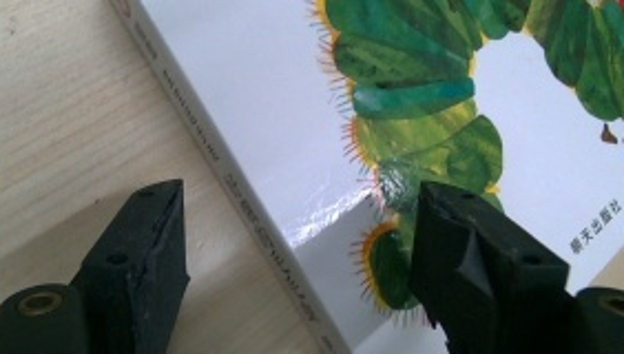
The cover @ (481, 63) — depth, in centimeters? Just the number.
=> 13.7
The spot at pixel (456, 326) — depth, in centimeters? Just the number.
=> 8.3
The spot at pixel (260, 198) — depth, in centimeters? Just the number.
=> 10.3
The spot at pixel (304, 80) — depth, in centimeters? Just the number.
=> 11.3
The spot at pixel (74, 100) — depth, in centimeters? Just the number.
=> 10.0
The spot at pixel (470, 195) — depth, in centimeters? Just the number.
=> 9.4
